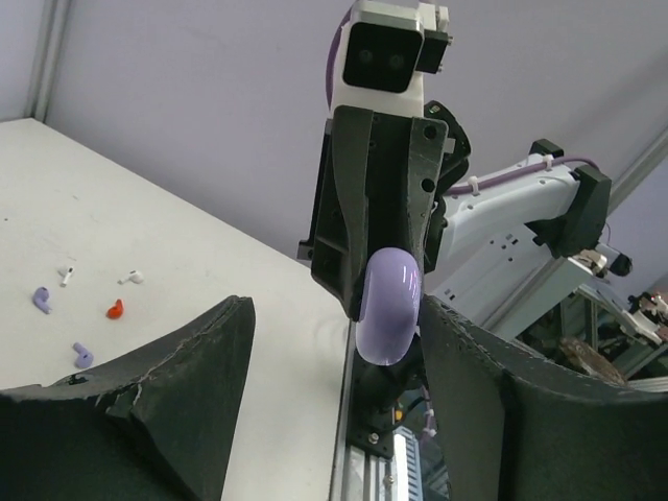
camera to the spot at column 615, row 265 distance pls ~2.277 metres.
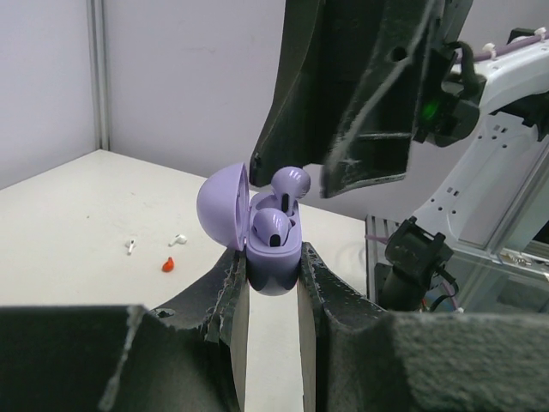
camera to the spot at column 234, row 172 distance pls ~0.128 metres.
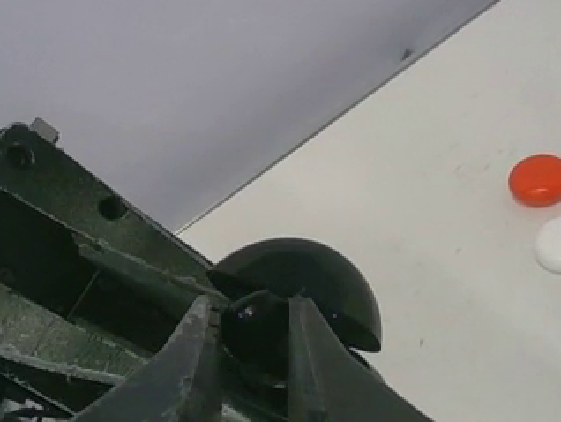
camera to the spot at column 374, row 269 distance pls ~0.589 metres.
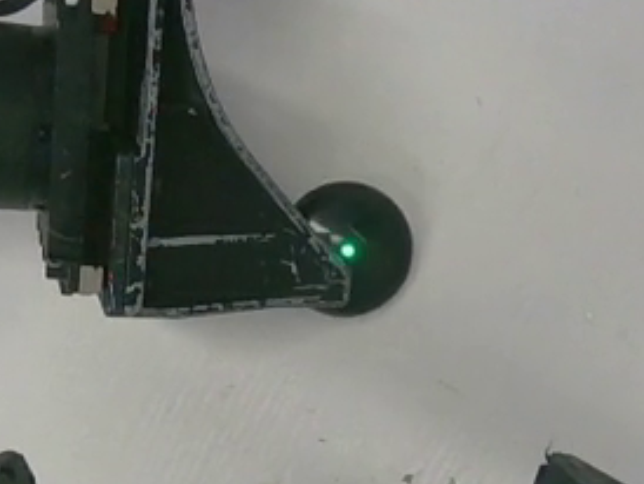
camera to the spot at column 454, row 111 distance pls ~0.364 metres.
